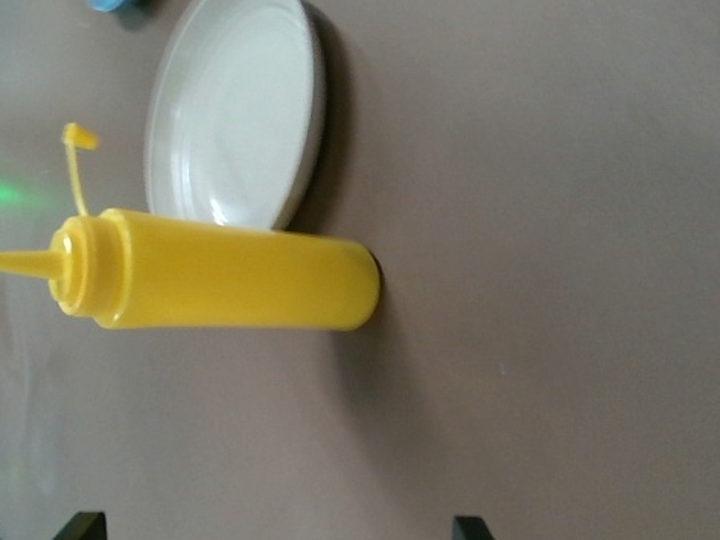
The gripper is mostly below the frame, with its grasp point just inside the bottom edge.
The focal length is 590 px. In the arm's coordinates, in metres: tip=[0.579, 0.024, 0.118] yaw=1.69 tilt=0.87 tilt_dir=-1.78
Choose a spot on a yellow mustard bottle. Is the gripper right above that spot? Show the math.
Yellow mustard bottle: pixel (128, 270)
Where the gripper would land: (506, 483)
Gap right in the picture ≈ -0.051 m
Gap up in the picture ≈ 0.079 m
Picture right, in the arm's axes = (cos(yaw), sin(yaw)) = (cos(1.69), sin(1.69)) = (-0.119, 0.993)
Picture up, in the arm's axes = (-sin(yaw), cos(yaw)) = (-0.993, -0.119)
Move = gap right × picture right + gap up × picture up = -0.051 × (-0.119, 0.993) + 0.079 × (-0.993, -0.119) = (-0.072, -0.060) m
New position = tip + move = (0.579, 0.024) + (-0.072, -0.060) = (0.507, -0.036) m
Length of the move = √((-0.072)² + (-0.060)²) = 0.094 m
Lined up (within 0.02 m)? 0.094 ≥ 0.02, so no
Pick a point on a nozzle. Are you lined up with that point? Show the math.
Nozzle: pixel (43, 265)
Where the gripper would land: (506, 483)
Gap right in the picture ≈ -0.072 m
Gap up in the picture ≈ 0.081 m
Picture right, in the arm's axes = (cos(yaw), sin(yaw)) = (cos(1.69), sin(1.69)) = (-0.119, 0.993)
Picture up, in the arm's axes = (-sin(yaw), cos(yaw)) = (-0.993, -0.119)
Move = gap right × picture right + gap up × picture up = -0.072 × (-0.119, 0.993) + 0.081 × (-0.993, -0.119) = (-0.072, -0.081) m
New position = tip + move = (0.579, 0.024) + (-0.072, -0.081) = (0.507, -0.057) m
Length of the move = √((-0.072)² + (-0.081)²) = 0.108 m
Lined up (within 0.02 m)? 0.108 ≥ 0.02, so no
